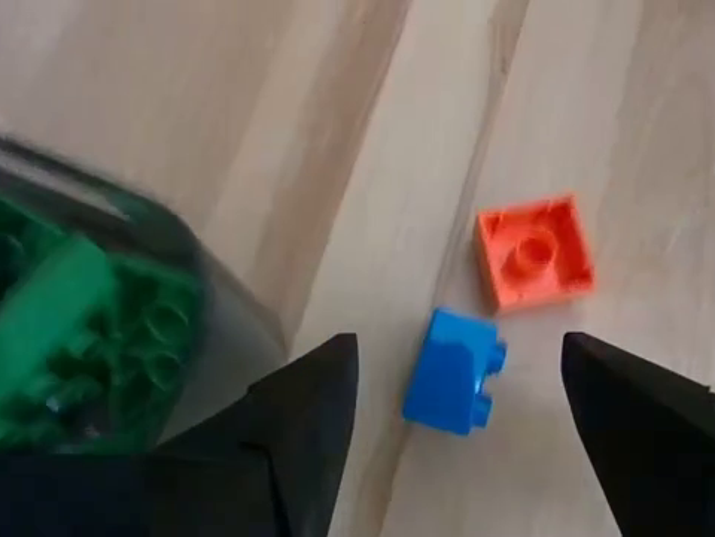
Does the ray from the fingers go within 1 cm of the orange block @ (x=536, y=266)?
No.
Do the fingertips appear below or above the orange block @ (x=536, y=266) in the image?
Below.
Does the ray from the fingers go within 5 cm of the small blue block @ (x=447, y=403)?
Yes.
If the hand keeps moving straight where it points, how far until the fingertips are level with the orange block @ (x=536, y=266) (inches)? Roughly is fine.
About 2 in.
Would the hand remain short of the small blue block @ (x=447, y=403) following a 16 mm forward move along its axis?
Yes.
